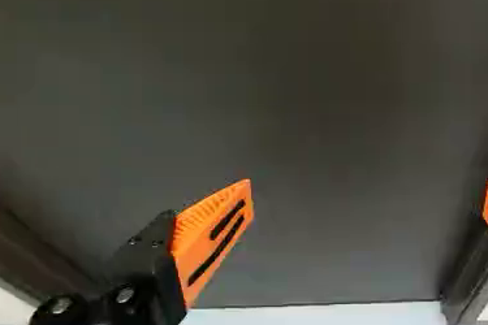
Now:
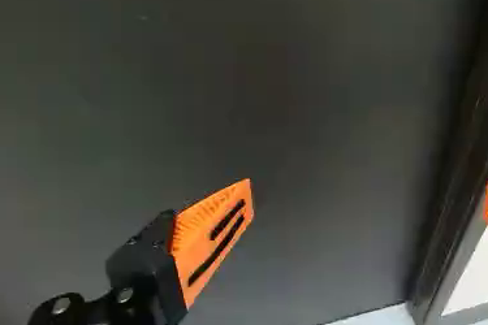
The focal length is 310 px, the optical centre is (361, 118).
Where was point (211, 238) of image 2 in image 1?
on the gripper
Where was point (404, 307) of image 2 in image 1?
[437, 304]
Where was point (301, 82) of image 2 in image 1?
[383, 61]
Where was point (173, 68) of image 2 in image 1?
[280, 35]
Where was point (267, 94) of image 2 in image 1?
[351, 68]
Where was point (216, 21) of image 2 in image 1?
out of view
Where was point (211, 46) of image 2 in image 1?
[314, 19]
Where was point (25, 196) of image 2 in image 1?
[143, 131]
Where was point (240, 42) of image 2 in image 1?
[338, 18]
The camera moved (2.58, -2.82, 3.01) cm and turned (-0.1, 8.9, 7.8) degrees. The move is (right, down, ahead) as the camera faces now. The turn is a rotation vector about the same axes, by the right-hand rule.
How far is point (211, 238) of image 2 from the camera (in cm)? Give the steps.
In image 1: it moves with the camera, so can't triangulate
Estimated depth ≈ 14.4 cm
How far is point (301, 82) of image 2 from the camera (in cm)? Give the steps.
In image 1: (383, 61)
Lens distortion: small
Corrected for the turn = (383, 61) rotated by (0.1, -8.9, -7.8) degrees = (327, 61)
Shift in x = 327 - 301 = 26 px
Pixels from centre = 327 - 361 = -34 px
Depth = (focal length · move right - pixels from centre · move ahead) / shift = (310 · 2.58 - (-34) · 3.01) / 26 = (799.8 - (-102.34)) / 26 = 902.14 / 26 = 34.7 cm
